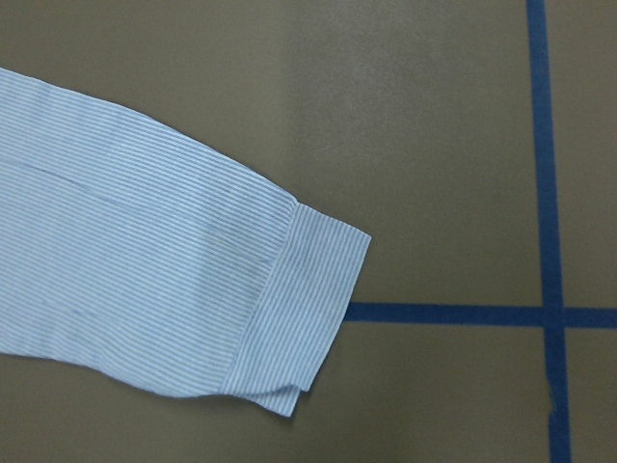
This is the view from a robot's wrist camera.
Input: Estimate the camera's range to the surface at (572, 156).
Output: It's roughly 9.2 inches from the lens.
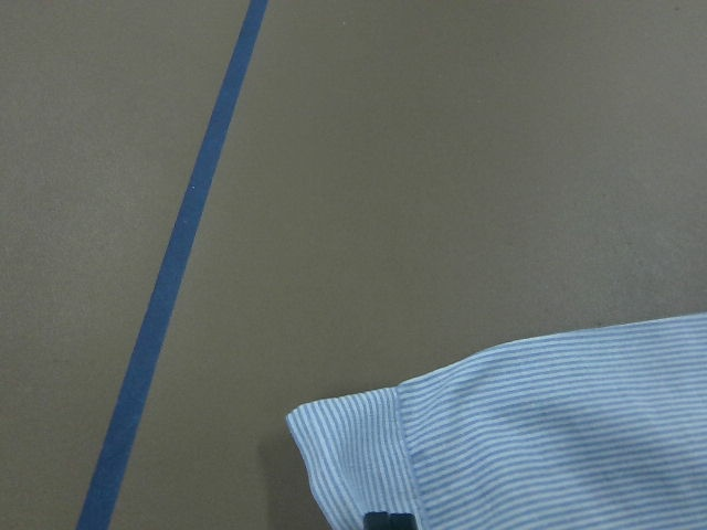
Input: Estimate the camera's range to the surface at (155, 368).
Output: It's roughly 7.6 inches from the lens.
